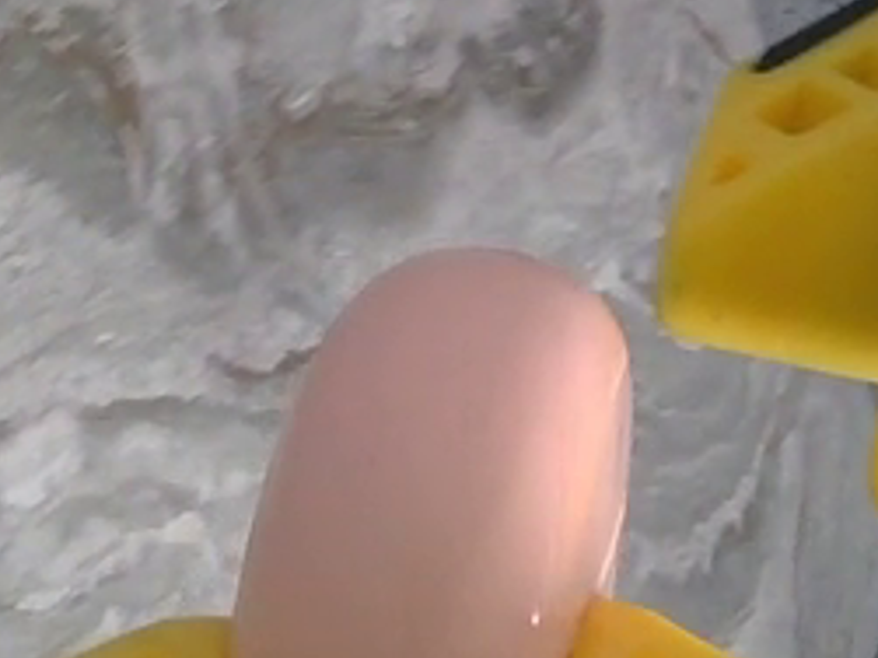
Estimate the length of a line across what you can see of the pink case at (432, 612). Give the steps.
True span ≈ 2.0 cm
Edges: (244, 570), (572, 644)
Apparent span = sqrt((572 - 244)^2 + (644 - 570)^2) = 336 px
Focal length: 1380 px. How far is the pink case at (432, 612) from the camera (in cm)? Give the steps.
Distance from the camera = focal length * true span / apparent span = 1380 * 2.0 / 336 = 8.2 cm
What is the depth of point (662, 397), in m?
0.49
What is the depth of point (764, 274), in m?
0.17
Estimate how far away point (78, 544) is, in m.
0.28
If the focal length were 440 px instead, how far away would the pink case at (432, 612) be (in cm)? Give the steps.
Distance from the camera = focal length * true span / apparent span = 440 * 2.0 / 336 = 2.6 cm
